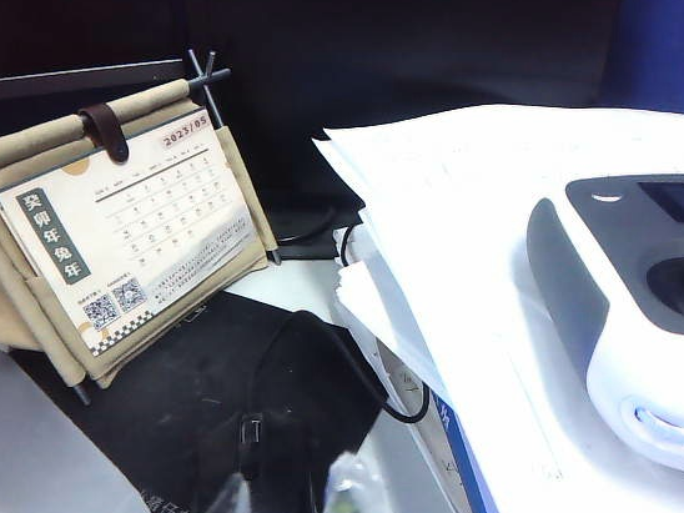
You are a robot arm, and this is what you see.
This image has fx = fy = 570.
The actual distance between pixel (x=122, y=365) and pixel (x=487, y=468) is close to 285 millimetres.
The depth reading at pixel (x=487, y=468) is 182 millimetres.
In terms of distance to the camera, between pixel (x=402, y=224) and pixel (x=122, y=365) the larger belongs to pixel (x=122, y=365).
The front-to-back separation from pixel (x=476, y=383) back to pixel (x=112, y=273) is 167 millimetres.
